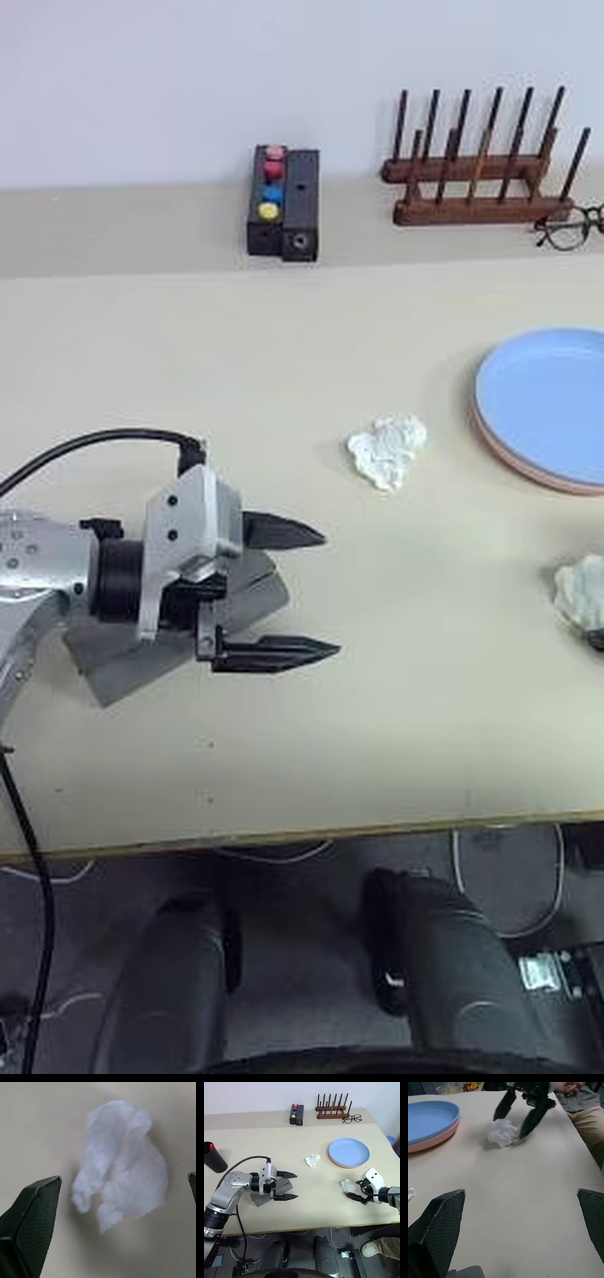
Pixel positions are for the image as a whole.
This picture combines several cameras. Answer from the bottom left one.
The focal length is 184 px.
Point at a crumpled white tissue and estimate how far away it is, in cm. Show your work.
Position in the image: (121, 1178)
Endpoints: (75, 1178), (157, 1149)
Size in pixels = √((157 - 75)² + (1178 - 1149)²) = 87 px
Real size ≈ 5.5 cm
Distance from the camera = focal length · real size / size in pixels = 184 · 5.5 / 87 = 11.6 cm
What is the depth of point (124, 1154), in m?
0.108
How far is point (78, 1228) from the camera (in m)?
0.109
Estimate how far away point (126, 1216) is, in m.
0.111
